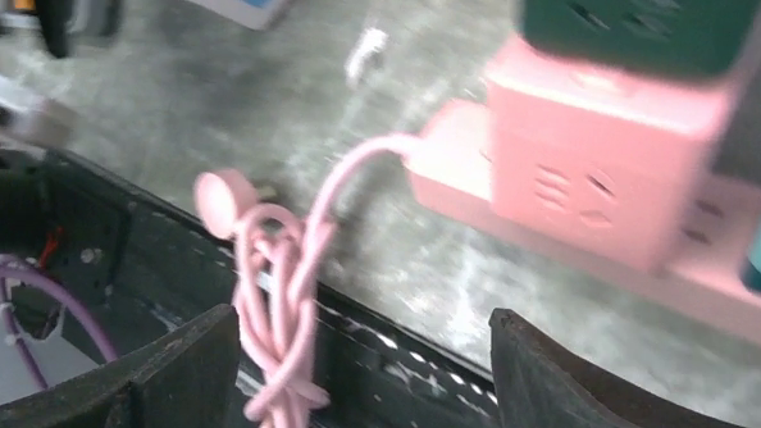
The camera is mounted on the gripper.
**Question:** If the gripper were directly over the pink cube adapter at (587, 162) but should be over the pink power strip, which way should it shift to correct the error, left or right?
**Answer:** Right.

**Question:** Were the pink cube adapter at (587, 162) and the pink power strip swapped, would the camera then see the pink power strip to the left or right of the pink cube adapter at (587, 162)?
**Answer:** Left.

**Question:** Which side edge, left or right, would the dark green cube adapter at (651, 1) leave the frame through if it took the shortest horizontal path out?
**Answer:** Right.

**Question:** Measuring distance in pixels from the image's bottom edge, which of the dark green cube adapter at (651, 1) or the pink power strip is closer?
**Answer:** The pink power strip.

